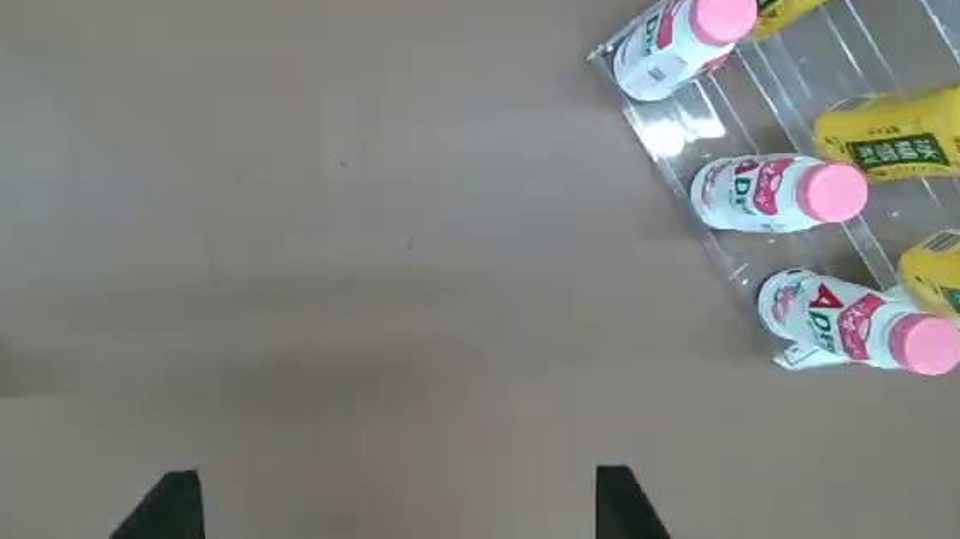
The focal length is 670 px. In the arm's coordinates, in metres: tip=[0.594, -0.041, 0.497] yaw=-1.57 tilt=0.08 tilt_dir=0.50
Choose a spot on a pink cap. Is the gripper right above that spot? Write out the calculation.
Pink cap: at (724, 11)
Spot straight below the gripper: (454, 273)
Error right in the picture ≈ 0.177 m
Error up in the picture ≈ 0.185 m
Picture right, in the arm's axes = (cos(yaw), sin(yaw)) = (cos(-1.57), sin(-1.57)) = (0.001, -1.000)
Picture up, in the arm's axes = (-sin(yaw), cos(yaw)) = (1.000, 0.001)
Move = error right × picture right + error up × picture up = 0.177 × (0.001, -1.000) + 0.185 × (1.000, 0.001) = (0.185, -0.177) m
New position = tip + move = (0.594, -0.041) + (0.185, -0.177) = (0.779, -0.218) m
Length of the move = √(0.185² + (-0.177)²) = 0.256 m
Lined up (within 0.02 m)? 0.256 ≥ 0.02, so no
